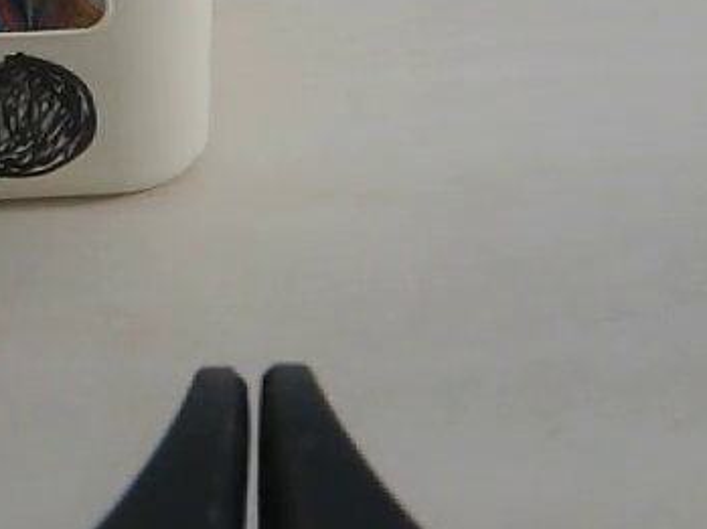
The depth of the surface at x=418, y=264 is 44.2 centimetres.
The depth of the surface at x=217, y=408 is 10.5 centimetres.
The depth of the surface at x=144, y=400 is 37.1 centimetres.
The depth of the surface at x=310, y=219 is 46.6 centimetres.
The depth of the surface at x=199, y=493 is 8.8 centimetres.
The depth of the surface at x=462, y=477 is 35.3 centimetres.
